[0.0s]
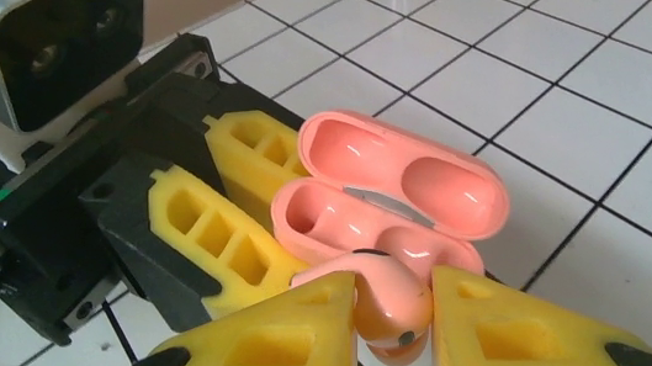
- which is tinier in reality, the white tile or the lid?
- The lid.
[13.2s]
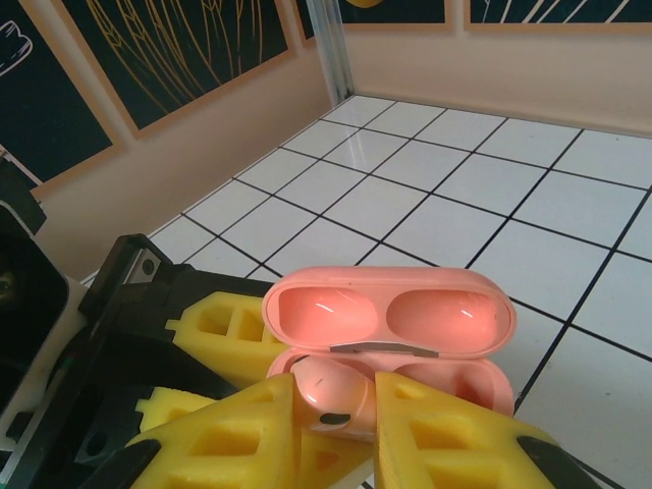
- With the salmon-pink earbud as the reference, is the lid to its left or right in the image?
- Right.
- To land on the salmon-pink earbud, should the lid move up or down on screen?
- Down.
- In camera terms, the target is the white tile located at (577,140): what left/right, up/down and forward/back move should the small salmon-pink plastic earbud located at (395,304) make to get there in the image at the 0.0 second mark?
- Right: 16.2 cm, then up: 1.1 cm, then forward: 32.3 cm.
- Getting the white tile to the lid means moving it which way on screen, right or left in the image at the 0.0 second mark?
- Left.
